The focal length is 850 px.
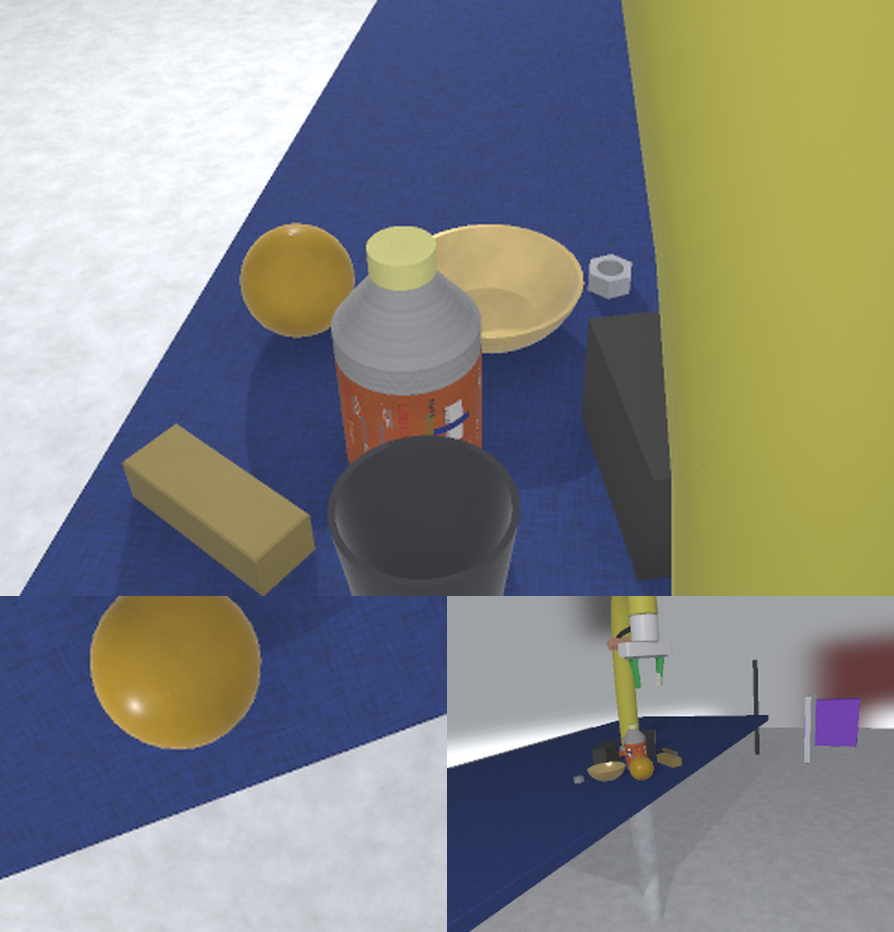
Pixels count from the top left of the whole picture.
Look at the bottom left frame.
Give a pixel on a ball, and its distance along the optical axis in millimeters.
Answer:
(175, 662), 309 millimeters

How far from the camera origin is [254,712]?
15.13 inches

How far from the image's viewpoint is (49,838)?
16.56 inches

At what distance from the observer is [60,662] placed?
0.38m

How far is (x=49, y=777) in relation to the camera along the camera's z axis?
406mm
